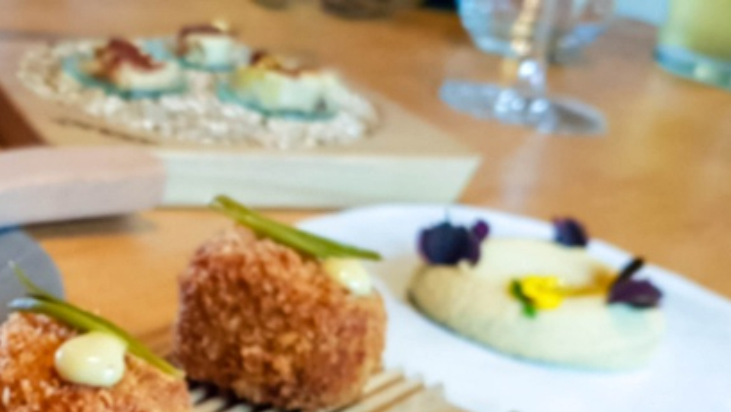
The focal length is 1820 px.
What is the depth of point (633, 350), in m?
0.477
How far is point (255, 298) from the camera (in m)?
0.399
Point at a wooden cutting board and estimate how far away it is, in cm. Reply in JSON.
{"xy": [217, 165], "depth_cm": 54.2}
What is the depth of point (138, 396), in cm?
35.8
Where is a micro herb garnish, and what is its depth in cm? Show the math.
Location: (289, 233)
Edge pixels: (210, 205), (380, 258)
Apparent span = sqrt((380 - 210)**2 + (258 - 205)**2) = 178 px
True span ~ 4.0 cm
Distance from the camera = focal length * true span / apparent span = 1820 * 4.0 / 178 = 40.9 cm
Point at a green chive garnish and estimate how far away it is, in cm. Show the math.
Location: (85, 321)
Edge pixels: (11, 269), (183, 373)
Apparent span = sqrt((183 - 11)**2 + (373 - 269)**2) = 201 px
True span ~ 4.1 cm
Distance from the camera = focal length * true span / apparent span = 1820 * 4.1 / 201 = 37.1 cm
